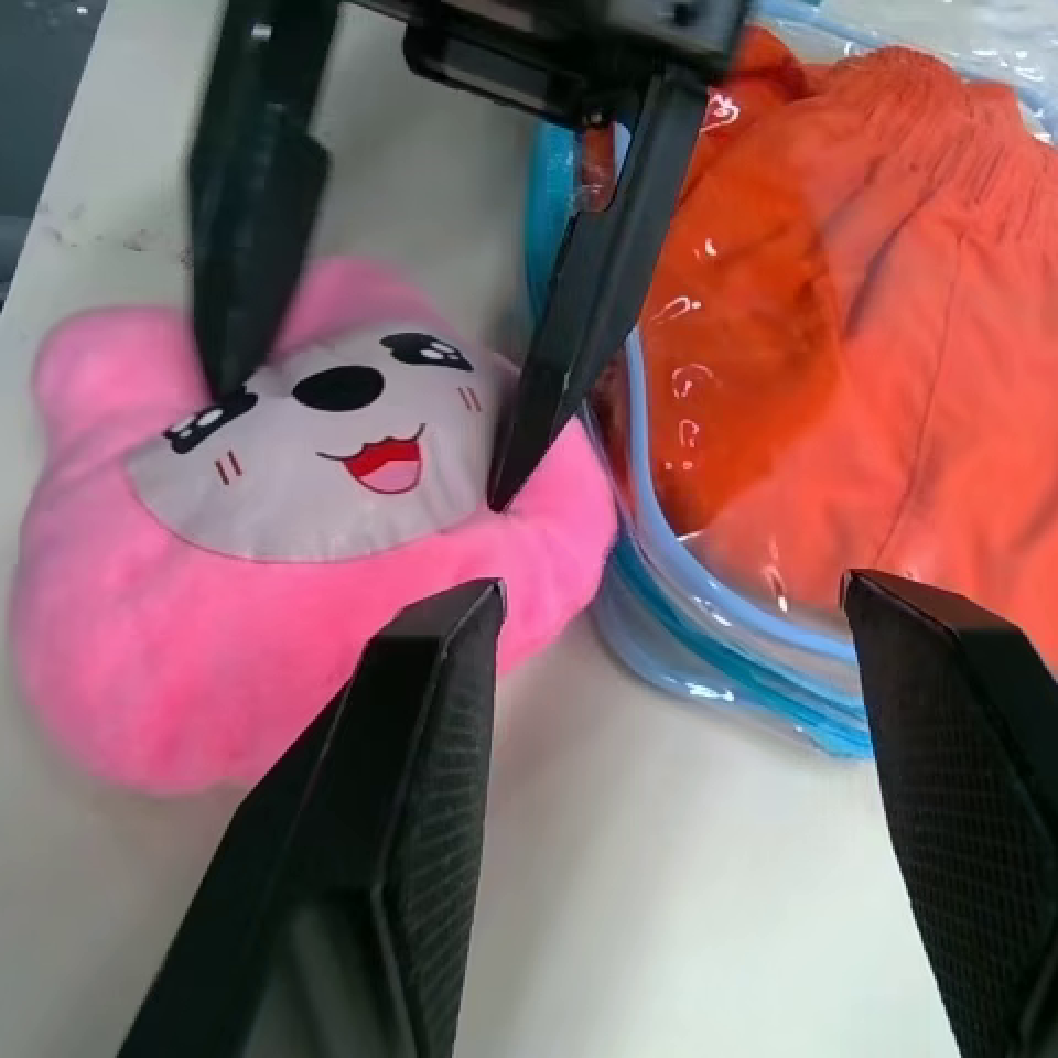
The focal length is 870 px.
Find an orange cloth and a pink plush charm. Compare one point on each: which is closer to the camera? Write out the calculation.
Orange cloth: at (895, 384), depth: about 21.1 cm
Pink plush charm: at (219, 552), depth: about 12.8 cm
Compare the depths: 12.8 < 21.1
Answer: pink plush charm
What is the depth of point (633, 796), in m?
0.17
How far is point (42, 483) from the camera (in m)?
0.14
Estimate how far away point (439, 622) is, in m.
0.08
